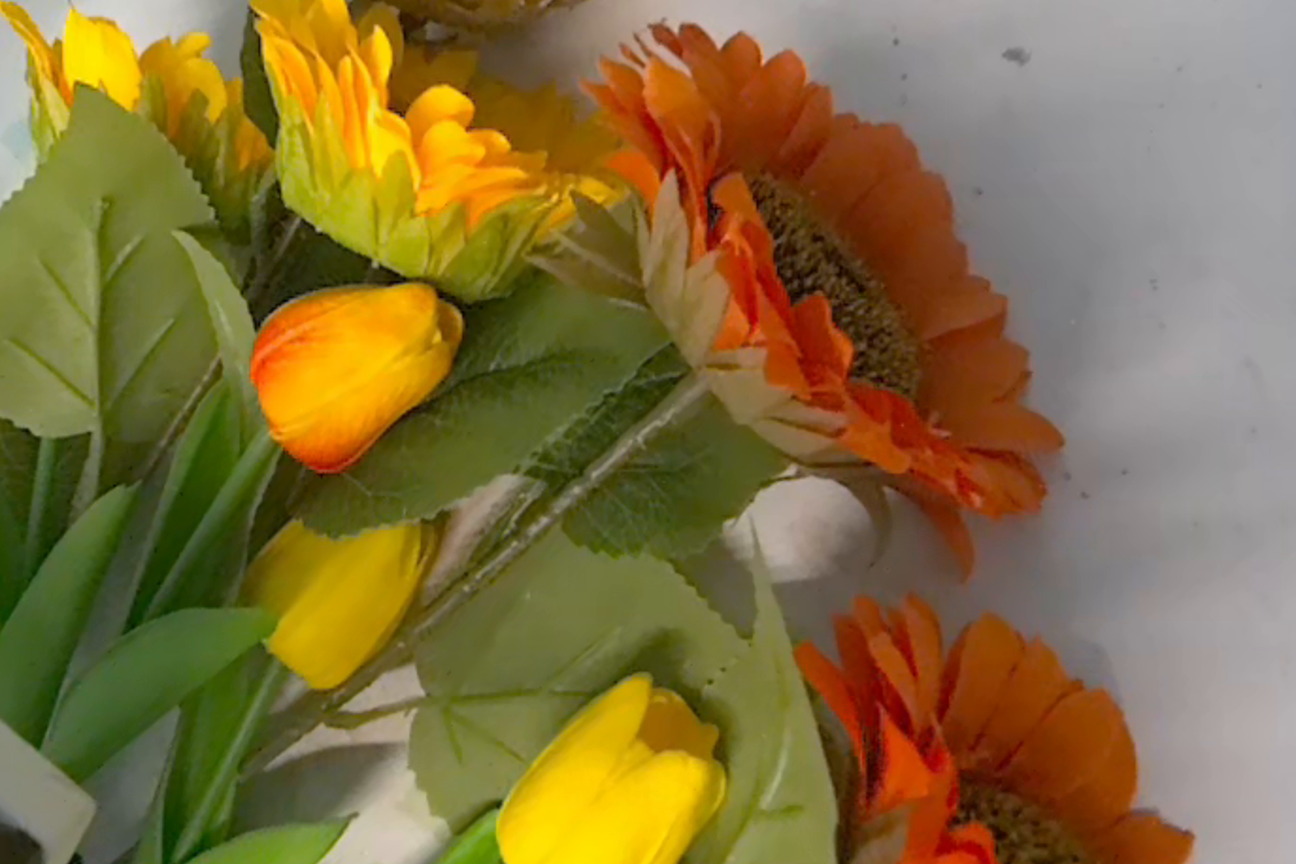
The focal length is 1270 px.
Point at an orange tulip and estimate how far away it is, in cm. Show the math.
Position in the image: (351, 348)
Edges: (270, 426), (428, 288)
Size in pixels = √((428 − 270)² + (426 − 288)²) = 210 px
True size ≈ 4.2 cm
Distance = focal length × true size / size in pixels = 1270 × 4.2 / 210 = 25.4 cm
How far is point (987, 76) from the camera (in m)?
0.26
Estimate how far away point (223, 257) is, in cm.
30.3
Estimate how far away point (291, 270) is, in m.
0.31
